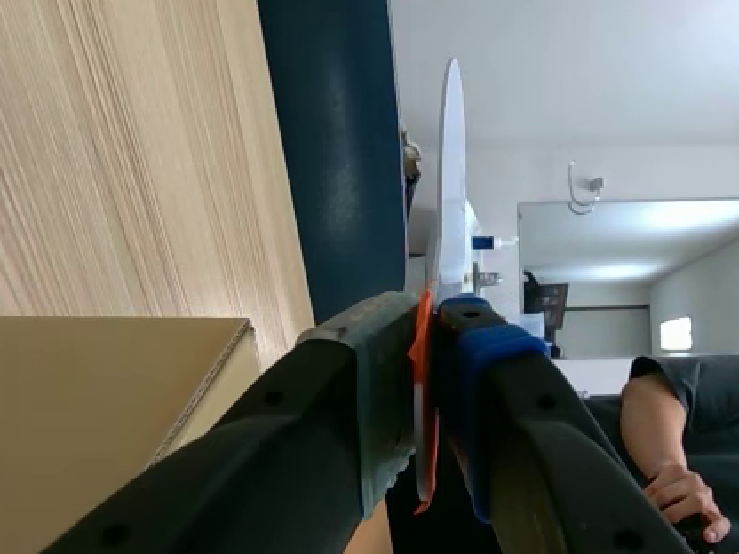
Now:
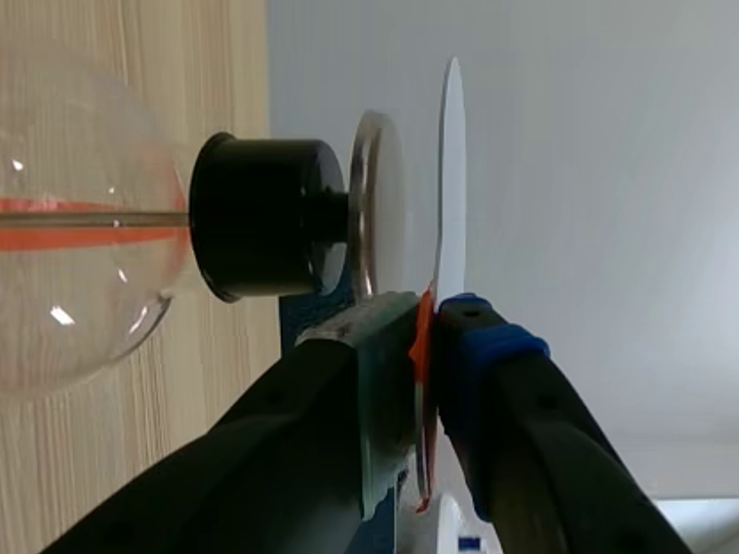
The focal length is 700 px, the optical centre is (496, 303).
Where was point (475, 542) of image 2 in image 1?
[488, 241]
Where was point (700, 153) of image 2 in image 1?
out of view
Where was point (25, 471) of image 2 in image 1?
out of view
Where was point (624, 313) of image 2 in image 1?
out of view
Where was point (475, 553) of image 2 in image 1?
[488, 252]
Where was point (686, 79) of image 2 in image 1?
out of view
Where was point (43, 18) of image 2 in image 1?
out of view
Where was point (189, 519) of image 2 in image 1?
on the gripper
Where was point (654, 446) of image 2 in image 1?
[668, 148]
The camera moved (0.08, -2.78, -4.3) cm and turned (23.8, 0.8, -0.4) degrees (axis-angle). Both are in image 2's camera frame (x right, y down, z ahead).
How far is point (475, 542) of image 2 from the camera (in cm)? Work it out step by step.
Same point in image 1: (488, 241)
Lens distortion: small
Without the rotation = (488, 241) rotated by (-23.8, -0.8, 0.4) degrees = (477, 540)
Parallax in x = 477 - 475 = 2 px, too small to triangulate
Estimated depth ~ 283.8 cm
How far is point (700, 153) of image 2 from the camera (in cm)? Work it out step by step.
Same point in image 1: out of view, so can't triangulate
Estimated depth ~ 150.4 cm
